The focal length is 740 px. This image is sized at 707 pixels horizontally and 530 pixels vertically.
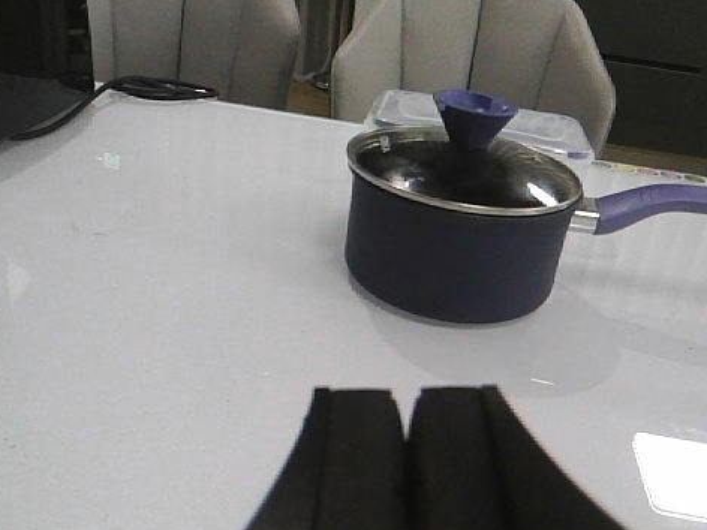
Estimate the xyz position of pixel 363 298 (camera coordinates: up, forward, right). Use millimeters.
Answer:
(-24, 521, 7)

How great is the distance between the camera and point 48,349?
0.434 metres

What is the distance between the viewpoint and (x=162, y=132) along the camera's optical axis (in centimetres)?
77.9

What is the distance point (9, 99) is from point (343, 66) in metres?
0.682

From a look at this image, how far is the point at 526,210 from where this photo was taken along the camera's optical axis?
18.43 inches

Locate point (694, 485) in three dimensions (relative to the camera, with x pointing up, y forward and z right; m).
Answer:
(-0.116, 0.387, 0.180)

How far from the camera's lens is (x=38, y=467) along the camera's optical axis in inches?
13.93

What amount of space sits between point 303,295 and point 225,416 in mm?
138

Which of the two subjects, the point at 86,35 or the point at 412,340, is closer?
the point at 412,340

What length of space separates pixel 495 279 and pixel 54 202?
0.357 meters

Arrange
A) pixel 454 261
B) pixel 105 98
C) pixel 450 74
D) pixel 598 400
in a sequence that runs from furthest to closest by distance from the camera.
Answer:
pixel 450 74, pixel 105 98, pixel 454 261, pixel 598 400

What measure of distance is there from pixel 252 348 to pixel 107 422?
3.86 inches

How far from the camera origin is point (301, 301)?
0.508 m

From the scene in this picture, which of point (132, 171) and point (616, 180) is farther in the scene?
point (616, 180)

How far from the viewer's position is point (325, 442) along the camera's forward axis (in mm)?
100

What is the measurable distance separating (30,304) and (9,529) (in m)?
0.182

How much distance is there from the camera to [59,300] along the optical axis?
479 mm

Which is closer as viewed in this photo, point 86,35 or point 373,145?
point 373,145

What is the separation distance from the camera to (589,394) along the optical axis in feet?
1.472

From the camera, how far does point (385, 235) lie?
1.617ft

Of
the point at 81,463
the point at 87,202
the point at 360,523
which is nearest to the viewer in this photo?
the point at 360,523

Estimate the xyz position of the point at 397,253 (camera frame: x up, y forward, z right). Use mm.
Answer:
(8, 491, 30)
